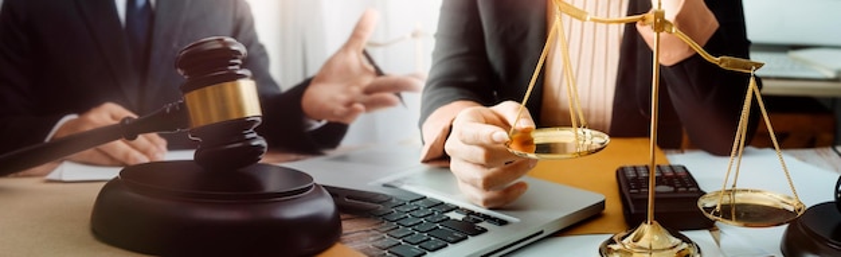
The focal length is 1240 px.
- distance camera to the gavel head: 0.852 m
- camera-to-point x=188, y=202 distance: 0.845 m
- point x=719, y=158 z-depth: 1.084 m
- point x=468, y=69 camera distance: 1.069 m
